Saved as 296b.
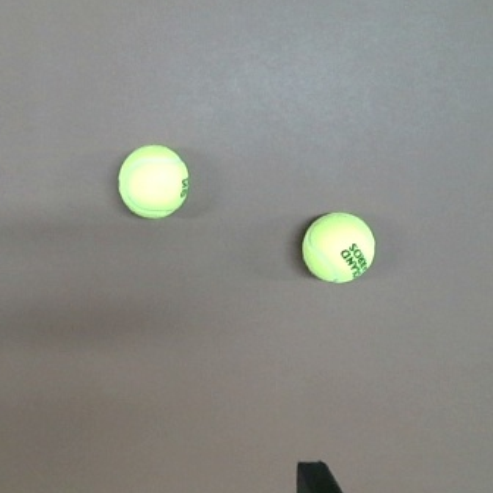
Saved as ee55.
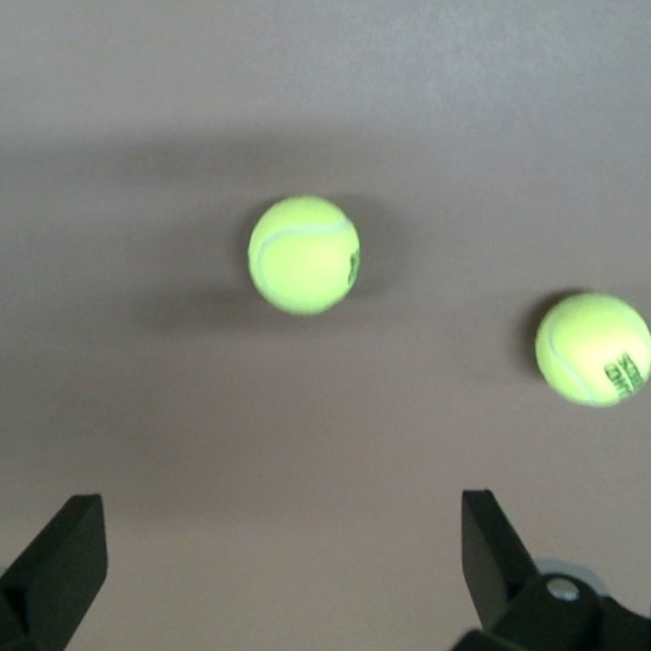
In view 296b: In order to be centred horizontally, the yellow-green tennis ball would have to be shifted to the right.
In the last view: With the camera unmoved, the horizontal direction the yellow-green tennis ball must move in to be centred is left.
